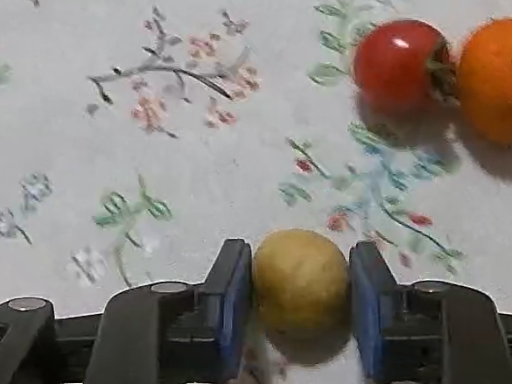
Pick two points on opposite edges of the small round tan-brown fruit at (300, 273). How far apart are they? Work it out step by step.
Actual size ≈ 2.5 cm
Edges: (300, 229), (300, 332)
Size in the image = 332 - 229 = 103 px
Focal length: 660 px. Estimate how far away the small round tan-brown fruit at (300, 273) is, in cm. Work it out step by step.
Depth = focal length × actual size / size in the image = 660 × 2.5 / 103 = 16.0 cm
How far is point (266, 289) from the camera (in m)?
0.150
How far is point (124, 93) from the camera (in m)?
0.204
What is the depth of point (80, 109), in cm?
20.1
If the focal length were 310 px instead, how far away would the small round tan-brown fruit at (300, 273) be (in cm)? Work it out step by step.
Depth = focal length × actual size / size in the image = 310 × 2.5 / 103 = 7.5 cm
